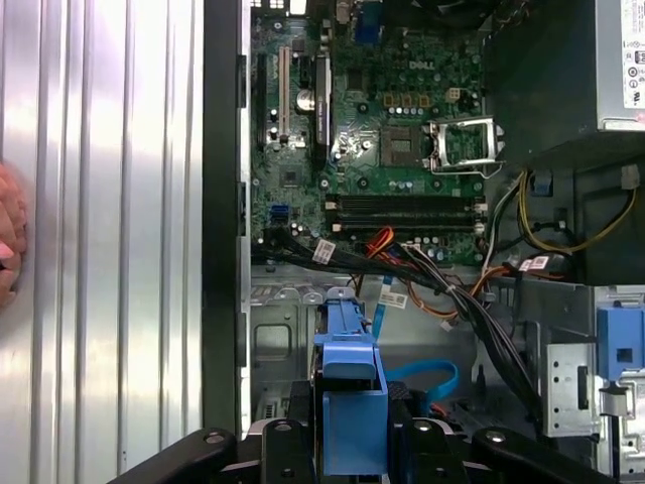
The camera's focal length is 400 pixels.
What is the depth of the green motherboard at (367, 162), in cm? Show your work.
Physical span ≈ 19.9 cm
Edges: (366, 241), (369, 42)
Span in pixels = sqrt((369 - 366)^2 + (241 - 42)^2) = 199 px
Depth = focal length * physical span / span in pixels = 400 * 19.9 / 199 = 40.0 cm
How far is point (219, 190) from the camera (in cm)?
22.8
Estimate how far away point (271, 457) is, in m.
0.094
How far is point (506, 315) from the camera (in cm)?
35.4
